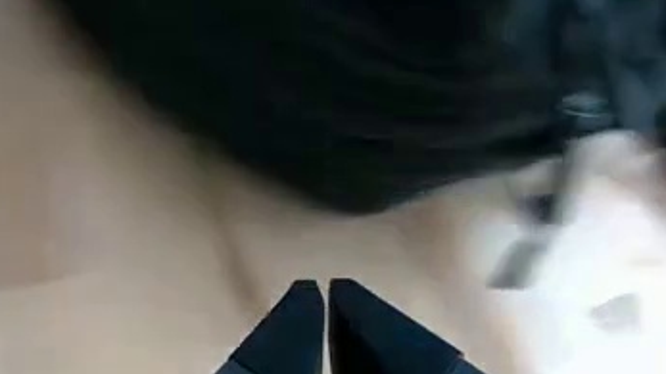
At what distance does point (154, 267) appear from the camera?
0.756 ft

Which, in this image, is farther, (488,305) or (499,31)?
(488,305)

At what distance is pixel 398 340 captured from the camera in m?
0.080

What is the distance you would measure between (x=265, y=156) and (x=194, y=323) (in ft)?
0.252

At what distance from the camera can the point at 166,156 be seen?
0.259m

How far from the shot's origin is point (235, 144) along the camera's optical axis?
0.264 m

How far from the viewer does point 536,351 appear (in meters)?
0.293

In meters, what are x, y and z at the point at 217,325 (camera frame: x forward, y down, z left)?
(0.230, 0.052, 0.044)

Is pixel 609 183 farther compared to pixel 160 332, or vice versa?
pixel 609 183

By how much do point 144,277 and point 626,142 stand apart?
0.332 metres

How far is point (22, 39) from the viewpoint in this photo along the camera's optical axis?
0.843ft

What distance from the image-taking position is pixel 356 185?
266 mm

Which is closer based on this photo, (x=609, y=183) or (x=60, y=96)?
(x=60, y=96)

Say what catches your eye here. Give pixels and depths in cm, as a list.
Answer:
- backpack (386,29): 21.6 cm

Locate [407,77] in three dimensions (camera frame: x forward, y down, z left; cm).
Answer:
(22.1, -3.8, -2.5)

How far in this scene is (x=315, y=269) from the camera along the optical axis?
0.865 feet

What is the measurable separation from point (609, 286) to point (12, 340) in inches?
11.47

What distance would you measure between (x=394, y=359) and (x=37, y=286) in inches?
6.79
